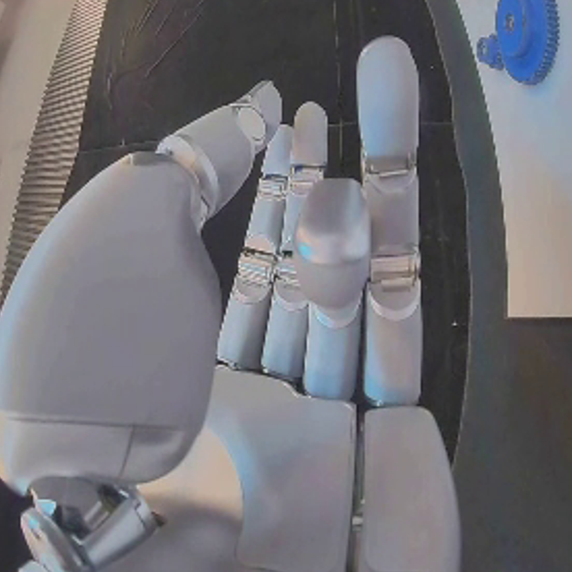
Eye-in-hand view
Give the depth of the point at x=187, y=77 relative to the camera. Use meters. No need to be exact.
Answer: 0.76 m
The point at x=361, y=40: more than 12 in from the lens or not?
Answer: yes
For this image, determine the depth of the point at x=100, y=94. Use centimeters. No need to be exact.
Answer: 80 cm
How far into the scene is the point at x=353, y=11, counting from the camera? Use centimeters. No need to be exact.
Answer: 71 cm
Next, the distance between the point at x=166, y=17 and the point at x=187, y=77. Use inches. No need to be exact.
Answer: 11 in
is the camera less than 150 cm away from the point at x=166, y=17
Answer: yes
